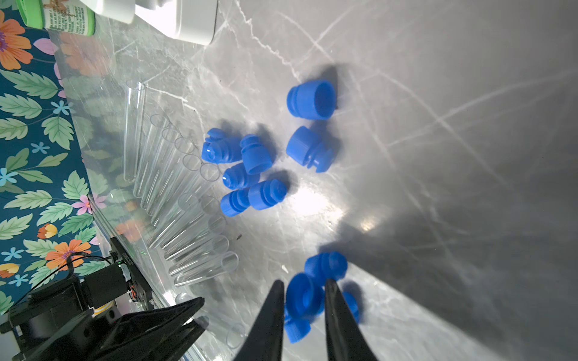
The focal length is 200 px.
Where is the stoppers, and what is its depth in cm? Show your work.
Position in the image: (311, 100)
Edge pixels: (286, 99), (336, 99)
Apparent size = 336 - 286 = 50 px
Real size: about 2.2 cm
Depth = focal length * real size / apparent size = 200 * 2.2 / 50 = 8.8 cm
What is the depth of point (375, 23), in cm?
7.6
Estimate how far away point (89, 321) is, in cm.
18.5
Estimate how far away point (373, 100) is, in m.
0.082
